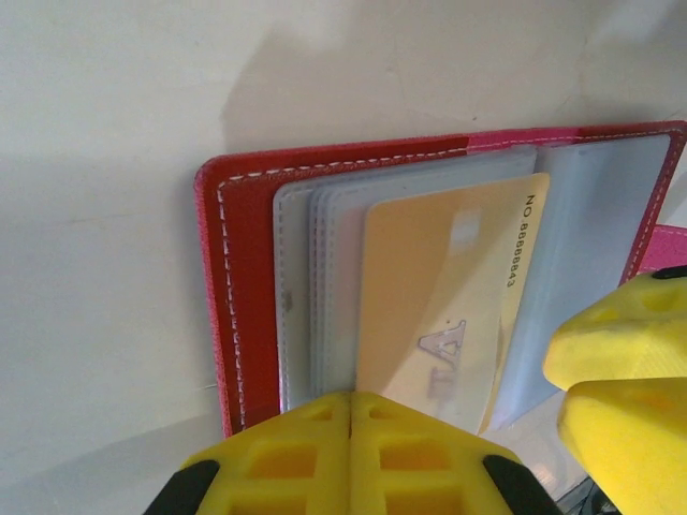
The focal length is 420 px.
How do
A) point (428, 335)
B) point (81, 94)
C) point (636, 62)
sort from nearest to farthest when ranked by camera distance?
point (81, 94), point (428, 335), point (636, 62)

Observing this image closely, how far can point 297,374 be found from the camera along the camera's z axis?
0.086 metres

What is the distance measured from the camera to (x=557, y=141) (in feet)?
0.361

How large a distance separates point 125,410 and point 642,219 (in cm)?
16.3

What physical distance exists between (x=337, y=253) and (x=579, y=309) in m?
0.106

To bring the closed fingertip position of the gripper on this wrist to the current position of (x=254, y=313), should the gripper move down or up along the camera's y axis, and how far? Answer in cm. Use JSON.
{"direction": "up", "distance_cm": 2.5}

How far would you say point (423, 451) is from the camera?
0.071m

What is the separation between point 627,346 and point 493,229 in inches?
1.73

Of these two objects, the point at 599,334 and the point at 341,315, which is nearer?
the point at 341,315

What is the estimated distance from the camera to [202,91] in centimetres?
6.2

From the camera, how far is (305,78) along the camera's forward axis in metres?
0.070

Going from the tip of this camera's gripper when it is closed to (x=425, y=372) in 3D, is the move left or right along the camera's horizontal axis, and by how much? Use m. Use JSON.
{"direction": "right", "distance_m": 0.019}

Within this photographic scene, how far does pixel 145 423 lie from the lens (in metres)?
0.079

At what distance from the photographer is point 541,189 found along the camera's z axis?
102 mm

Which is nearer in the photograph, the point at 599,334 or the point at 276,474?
the point at 276,474

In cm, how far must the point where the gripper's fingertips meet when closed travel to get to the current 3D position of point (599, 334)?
6.3

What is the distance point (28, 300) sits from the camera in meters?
0.060

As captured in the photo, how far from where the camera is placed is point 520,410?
5.68 inches

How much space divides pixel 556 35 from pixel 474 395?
0.097 meters

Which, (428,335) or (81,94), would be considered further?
(428,335)

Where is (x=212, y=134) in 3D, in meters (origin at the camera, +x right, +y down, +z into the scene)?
(-0.020, -0.019, 0.065)

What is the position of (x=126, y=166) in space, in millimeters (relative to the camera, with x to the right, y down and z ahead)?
(-31, -13, 61)

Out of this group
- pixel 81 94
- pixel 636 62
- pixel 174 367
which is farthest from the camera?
pixel 636 62

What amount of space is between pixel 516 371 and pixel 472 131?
79mm

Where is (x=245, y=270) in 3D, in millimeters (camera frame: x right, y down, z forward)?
(-17, 2, 72)

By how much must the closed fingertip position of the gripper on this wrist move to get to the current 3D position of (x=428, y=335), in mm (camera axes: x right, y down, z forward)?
(18, -16, 5)

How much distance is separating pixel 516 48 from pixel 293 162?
0.060m
